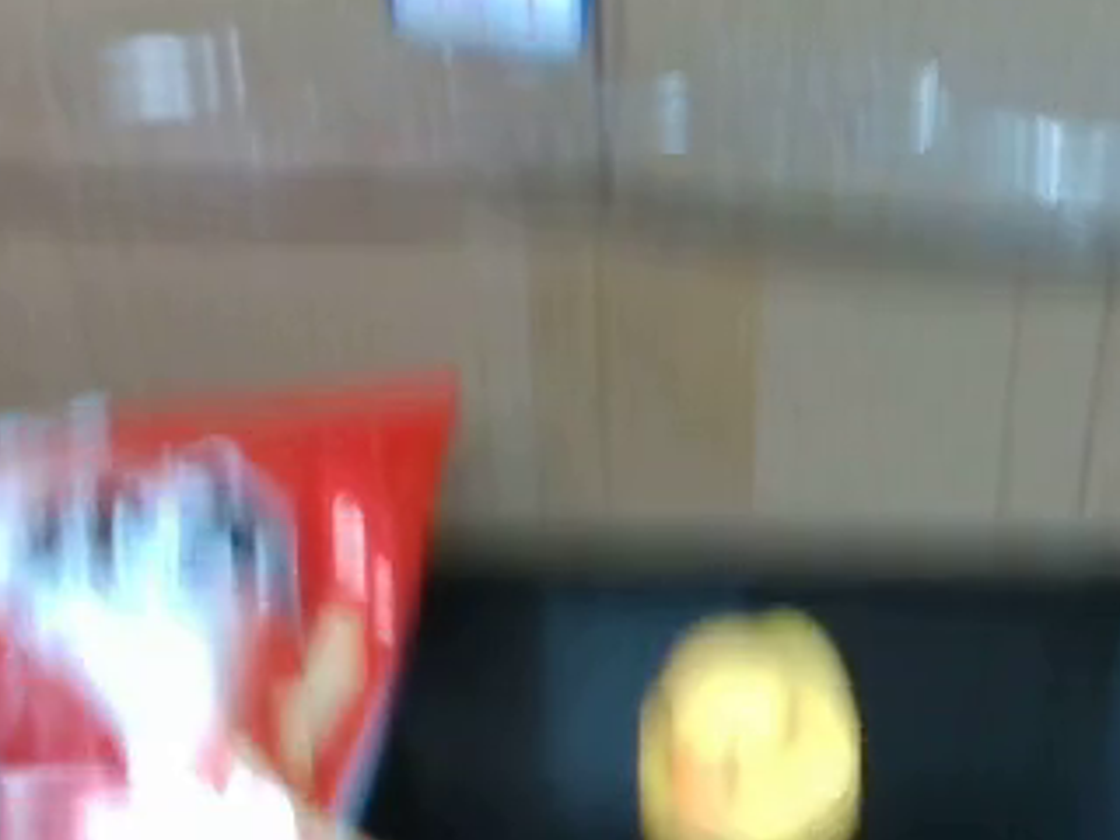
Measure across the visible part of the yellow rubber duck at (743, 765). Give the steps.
Physical size ≈ 4.6 cm
Opposite edges: (640, 770), (860, 760)
Apparent size = √((860 - 640)² + (770 - 760)²) = 220 px
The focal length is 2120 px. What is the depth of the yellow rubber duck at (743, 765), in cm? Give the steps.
Depth = focal length × physical size / apparent size = 2120 × 4.6 / 220 = 44.3 cm
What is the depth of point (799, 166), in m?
0.448
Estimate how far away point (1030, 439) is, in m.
0.507
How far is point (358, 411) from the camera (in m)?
0.444
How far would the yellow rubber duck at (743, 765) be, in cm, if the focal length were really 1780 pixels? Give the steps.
Depth = focal length × physical size / apparent size = 1780 × 4.6 / 220 = 37.2 cm
